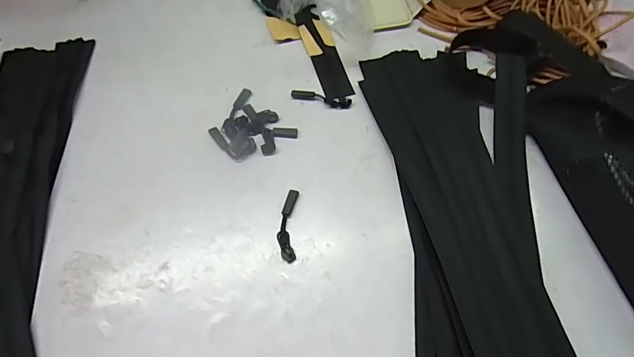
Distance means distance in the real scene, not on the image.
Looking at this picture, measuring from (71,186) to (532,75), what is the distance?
45.1 cm

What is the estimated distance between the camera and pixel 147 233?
32.9 centimetres

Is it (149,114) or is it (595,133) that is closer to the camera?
(595,133)

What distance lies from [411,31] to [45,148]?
1.261ft

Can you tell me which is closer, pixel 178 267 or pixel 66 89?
pixel 178 267

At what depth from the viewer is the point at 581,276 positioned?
0.33 metres

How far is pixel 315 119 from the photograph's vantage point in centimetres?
38.3

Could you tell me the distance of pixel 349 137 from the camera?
37.9 centimetres

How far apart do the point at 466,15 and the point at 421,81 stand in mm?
103

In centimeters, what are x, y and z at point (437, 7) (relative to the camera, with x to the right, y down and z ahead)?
(13.4, -19.0, 43.1)

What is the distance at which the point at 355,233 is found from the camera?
0.34 m

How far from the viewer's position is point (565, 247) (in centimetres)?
33.8

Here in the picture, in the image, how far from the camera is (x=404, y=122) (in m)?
0.37

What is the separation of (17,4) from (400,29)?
430mm

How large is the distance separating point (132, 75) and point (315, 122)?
195 mm

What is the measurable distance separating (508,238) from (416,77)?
0.18 meters

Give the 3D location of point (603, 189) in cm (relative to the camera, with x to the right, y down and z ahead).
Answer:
(23.7, 0.9, 32.0)

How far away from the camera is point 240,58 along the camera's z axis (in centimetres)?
41.2

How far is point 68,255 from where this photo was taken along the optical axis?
0.32 metres

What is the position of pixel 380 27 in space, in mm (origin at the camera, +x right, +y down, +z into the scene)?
(71, -169, 434)

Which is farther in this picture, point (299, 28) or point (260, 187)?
point (299, 28)
